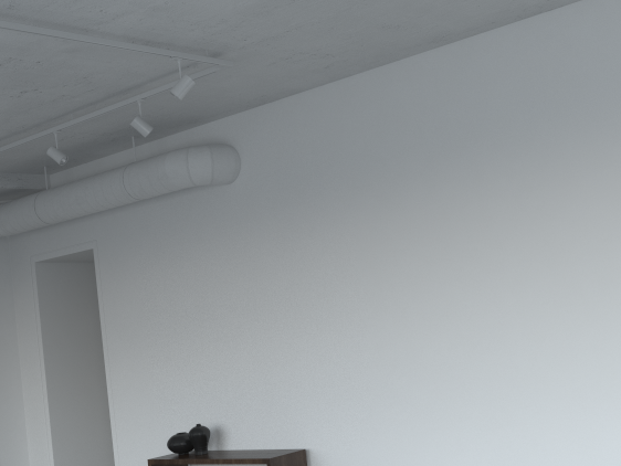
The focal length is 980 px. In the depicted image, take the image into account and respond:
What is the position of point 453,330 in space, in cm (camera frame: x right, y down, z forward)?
(94, 64, 637)

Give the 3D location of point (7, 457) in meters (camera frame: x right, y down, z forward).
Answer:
(-2.90, 2.15, 9.49)

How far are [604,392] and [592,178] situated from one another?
1262mm

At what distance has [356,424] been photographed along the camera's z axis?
6.92 m

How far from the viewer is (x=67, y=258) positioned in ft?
31.4

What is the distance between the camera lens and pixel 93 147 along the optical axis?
837cm

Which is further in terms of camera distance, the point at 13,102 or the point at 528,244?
the point at 13,102

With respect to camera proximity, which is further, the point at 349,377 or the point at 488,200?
the point at 349,377

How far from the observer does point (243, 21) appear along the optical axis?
5.47 m

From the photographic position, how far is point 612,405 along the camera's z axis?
5641 mm

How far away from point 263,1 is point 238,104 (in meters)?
2.26

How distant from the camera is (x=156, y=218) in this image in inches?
329

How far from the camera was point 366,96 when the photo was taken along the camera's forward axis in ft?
22.5

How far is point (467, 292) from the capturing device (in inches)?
248

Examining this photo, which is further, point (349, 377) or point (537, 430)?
point (349, 377)

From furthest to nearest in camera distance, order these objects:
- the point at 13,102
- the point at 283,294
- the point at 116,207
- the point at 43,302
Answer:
the point at 43,302
the point at 116,207
the point at 283,294
the point at 13,102

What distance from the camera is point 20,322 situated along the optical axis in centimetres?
974

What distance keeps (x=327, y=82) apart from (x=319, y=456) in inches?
107

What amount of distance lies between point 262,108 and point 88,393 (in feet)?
12.7

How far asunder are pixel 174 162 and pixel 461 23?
2.64m

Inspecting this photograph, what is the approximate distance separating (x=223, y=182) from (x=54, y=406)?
3.27 m

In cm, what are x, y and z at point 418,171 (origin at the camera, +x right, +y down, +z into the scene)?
(72, -41, 655)

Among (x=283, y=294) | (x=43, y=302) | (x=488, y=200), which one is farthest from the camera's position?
(x=43, y=302)
